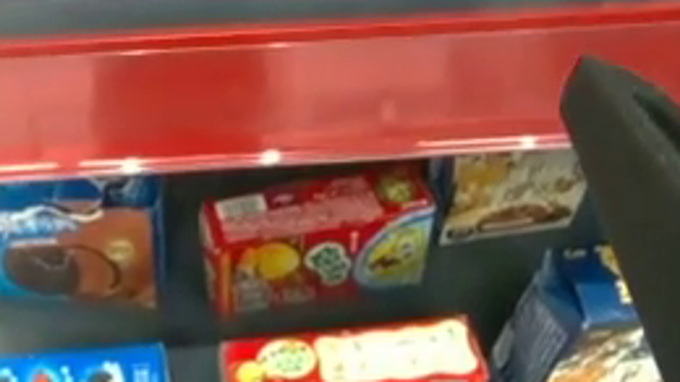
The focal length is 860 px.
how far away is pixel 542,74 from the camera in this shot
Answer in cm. 24 centimetres
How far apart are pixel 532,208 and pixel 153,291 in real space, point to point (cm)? 27 centimetres
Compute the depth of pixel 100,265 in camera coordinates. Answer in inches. 22 inches
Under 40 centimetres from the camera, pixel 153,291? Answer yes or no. no
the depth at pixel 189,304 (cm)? 58 centimetres
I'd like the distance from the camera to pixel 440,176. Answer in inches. 23 inches
